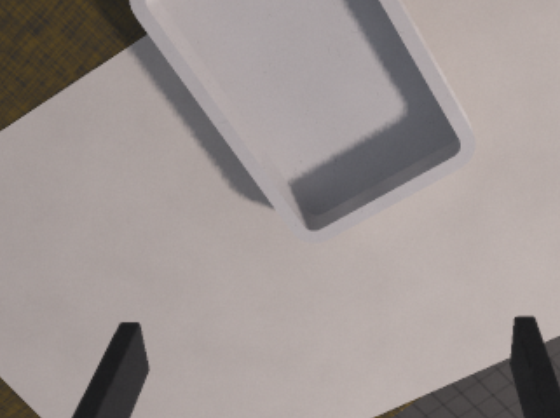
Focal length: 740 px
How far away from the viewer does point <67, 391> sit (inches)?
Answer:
15.9 inches
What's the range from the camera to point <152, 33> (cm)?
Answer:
29.7 centimeters
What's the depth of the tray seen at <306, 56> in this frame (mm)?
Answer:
309 millimeters
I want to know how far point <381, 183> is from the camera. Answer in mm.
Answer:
324 millimeters
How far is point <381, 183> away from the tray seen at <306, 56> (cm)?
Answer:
6.3 centimeters
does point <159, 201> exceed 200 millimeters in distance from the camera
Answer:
yes
